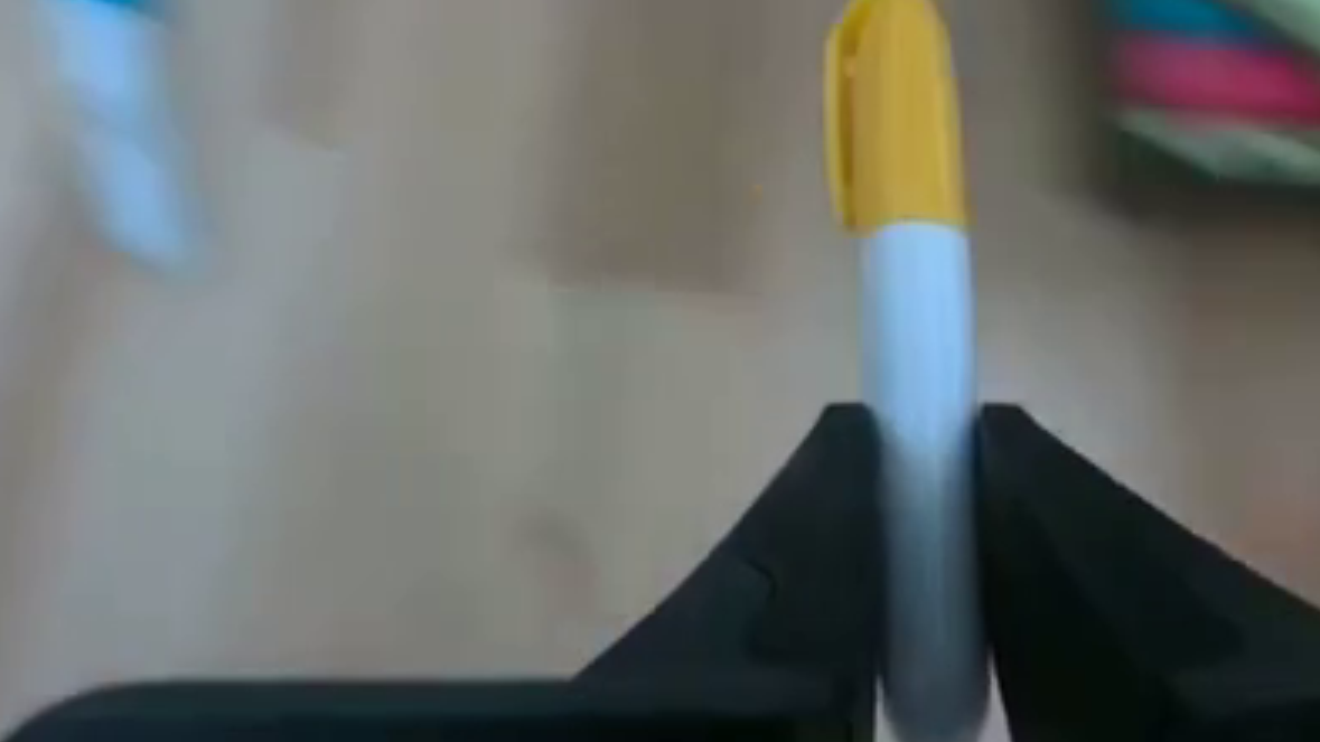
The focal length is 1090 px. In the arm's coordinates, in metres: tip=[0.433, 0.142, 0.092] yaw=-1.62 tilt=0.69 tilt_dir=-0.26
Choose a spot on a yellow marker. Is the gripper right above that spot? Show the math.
Yellow marker: pixel (895, 303)
Spot straight below the gripper: (927, 442)
Gap right in the picture: about -0.006 m
Gap up in the picture: about 0.012 m
Picture right, in the arm's axes = (cos(yaw), sin(yaw)) = (cos(-1.62), sin(-1.62)) = (-0.049, -0.999)
Picture up, in the arm's axes = (-sin(yaw), cos(yaw)) = (0.999, -0.049)
Move = gap right * picture right + gap up * picture up = -0.006 * (-0.049, -0.999) + 0.012 * (0.999, -0.049) = (0.012, 0.005) m
Goal = tip + move = (0.433, 0.142) + (0.012, 0.005) = (0.445, 0.147) m
Length of the move = sqrt(0.012^2 + 0.005^2) = 0.013 m
Lined up (within 0.02 m)? 0.013 < 0.02, so yes
